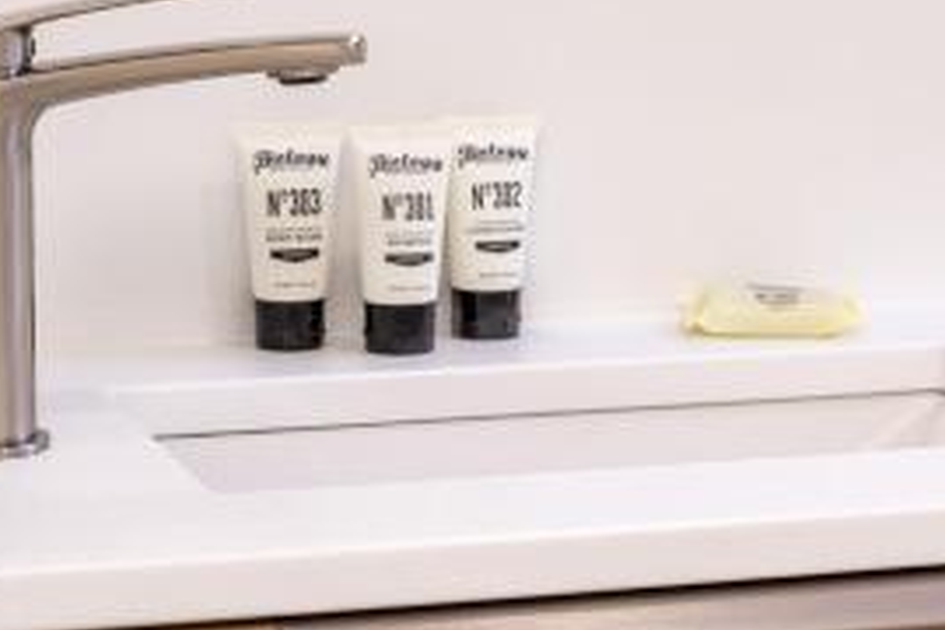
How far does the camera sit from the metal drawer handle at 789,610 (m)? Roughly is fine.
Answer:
1.3 metres
